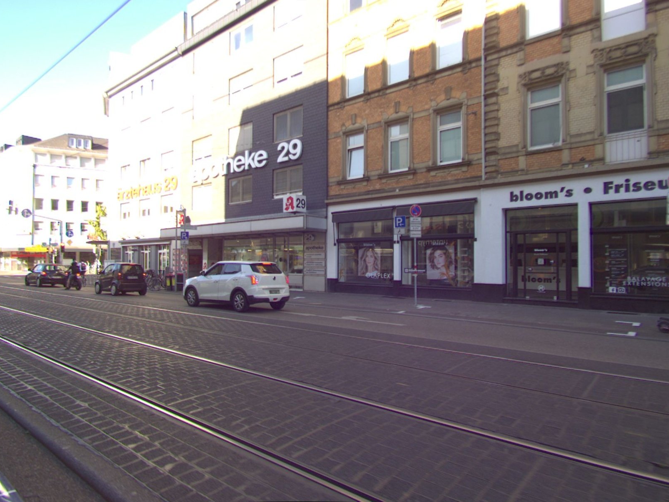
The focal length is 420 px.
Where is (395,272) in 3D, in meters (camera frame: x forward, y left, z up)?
(19.58, -2.80, -0.99)

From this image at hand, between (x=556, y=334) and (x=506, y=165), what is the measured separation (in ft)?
24.1

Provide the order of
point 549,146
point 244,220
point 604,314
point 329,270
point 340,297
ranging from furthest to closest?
point 244,220 > point 329,270 > point 340,297 > point 549,146 > point 604,314

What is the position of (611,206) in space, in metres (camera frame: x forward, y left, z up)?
(14.24, -8.94, 1.39)

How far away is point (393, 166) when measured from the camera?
18.6 meters

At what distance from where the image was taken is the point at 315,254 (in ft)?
68.3

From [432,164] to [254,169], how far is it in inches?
422

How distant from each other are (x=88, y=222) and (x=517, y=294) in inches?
2288

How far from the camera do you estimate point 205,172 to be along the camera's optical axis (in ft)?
86.7

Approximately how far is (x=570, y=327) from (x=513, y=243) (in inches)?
199

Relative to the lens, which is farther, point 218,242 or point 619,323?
point 218,242

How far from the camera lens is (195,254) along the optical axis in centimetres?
2834

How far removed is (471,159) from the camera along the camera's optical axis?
640 inches

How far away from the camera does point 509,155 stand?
15.2 m

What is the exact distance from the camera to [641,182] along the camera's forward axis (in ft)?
42.8

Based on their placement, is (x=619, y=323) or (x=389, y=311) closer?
(x=619, y=323)

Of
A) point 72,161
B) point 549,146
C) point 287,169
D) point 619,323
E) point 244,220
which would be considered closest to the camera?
point 619,323

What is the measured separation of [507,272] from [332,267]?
309 inches

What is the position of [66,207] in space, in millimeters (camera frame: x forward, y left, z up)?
(55224, 37165, 5833)

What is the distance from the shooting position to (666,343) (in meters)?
8.89

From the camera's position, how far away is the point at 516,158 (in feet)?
49.6

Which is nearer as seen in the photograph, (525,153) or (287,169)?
(525,153)

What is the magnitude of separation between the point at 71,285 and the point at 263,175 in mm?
12367
